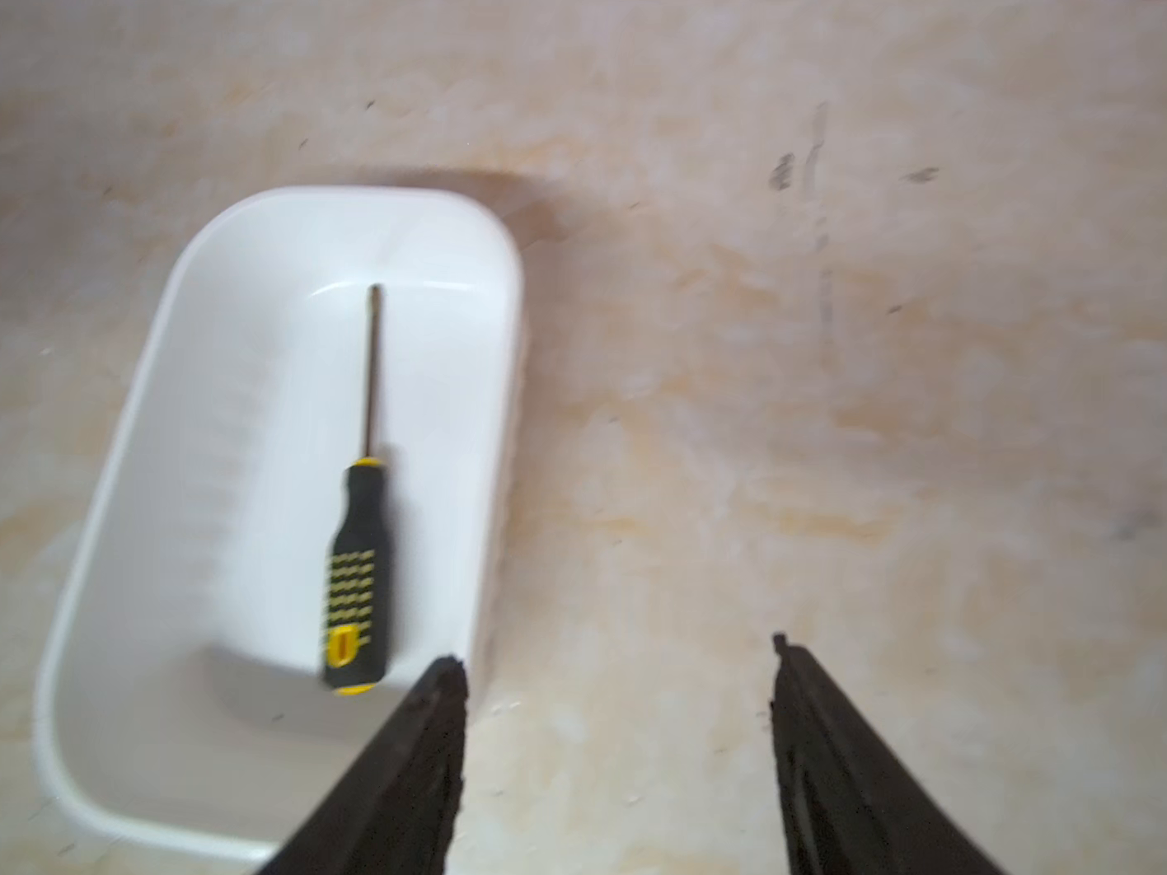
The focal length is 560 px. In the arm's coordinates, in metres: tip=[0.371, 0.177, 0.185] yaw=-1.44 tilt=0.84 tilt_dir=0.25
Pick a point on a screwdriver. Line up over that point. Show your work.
Screwdriver: pixel (358, 568)
Where the gripper would land: (652, 654)
Offset right in the image ≈ -0.133 m
Offset up in the image ≈ 0.033 m
Image right, in the arm's axes = (cos(yaw), sin(yaw)) = (cos(-1.44), sin(-1.44)) = (0.130, -0.991)
Image up, in the arm's axes = (-sin(yaw), cos(yaw)) = (0.991, 0.130)
Move = offset right × image right + offset up × image up = -0.133 × (0.130, -0.991) + 0.033 × (0.991, 0.130) = (0.015, 0.136) m
Goal = tip + move = (0.371, 0.177) + (0.015, 0.136) = (0.386, 0.313) m
Length of the move = √(0.015² + 0.136²) = 0.137 m
Lined up already (within 0.02 m)? 0.137 ≥ 0.02, so no
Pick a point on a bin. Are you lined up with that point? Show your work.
Bin: pixel (160, 500)
Where the gripper would land: (652, 654)
Offset right in the image ≈ -0.211 m
Offset up in the image ≈ 0.056 m
Image right, in the arm's axes = (cos(yaw), sin(yaw)) = (cos(-1.44), sin(-1.44)) = (0.130, -0.991)
Image up, in the arm's axes = (-sin(yaw), cos(yaw)) = (0.991, 0.130)
Move = offset right × image right + offset up × image up = -0.211 × (0.130, -0.991) + 0.056 × (0.991, 0.130) = (0.028, 0.216) m
Goal = tip + move = (0.371, 0.177) + (0.028, 0.216) = (0.399, 0.393) m
Length of the move = √(0.028² + 0.216²) = 0.218 m
Lined up (within 0.02 m)? 0.218 ≥ 0.02, so no
